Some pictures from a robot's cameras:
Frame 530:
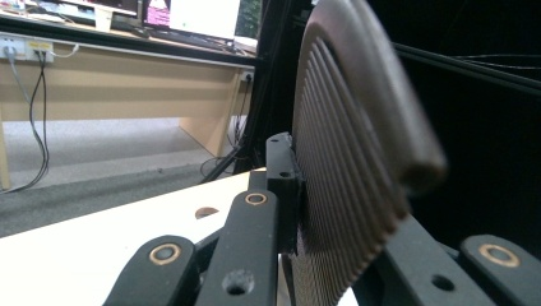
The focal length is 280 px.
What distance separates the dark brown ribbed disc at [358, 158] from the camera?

0.06 meters.

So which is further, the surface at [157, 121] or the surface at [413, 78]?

The surface at [157, 121].

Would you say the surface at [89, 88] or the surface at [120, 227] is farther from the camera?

The surface at [89, 88].

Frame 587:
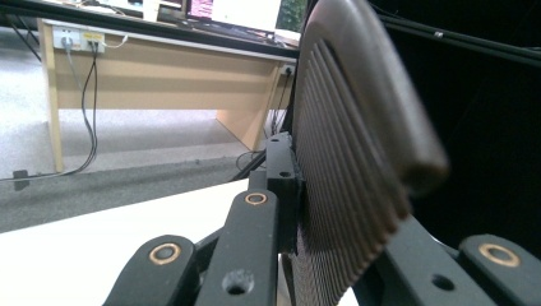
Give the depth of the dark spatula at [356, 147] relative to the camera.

0.06 meters.

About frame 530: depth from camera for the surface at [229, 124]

1.98 meters.

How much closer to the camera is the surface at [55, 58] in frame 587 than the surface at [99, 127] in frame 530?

0.85 meters.

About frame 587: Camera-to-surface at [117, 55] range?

1.22 meters.

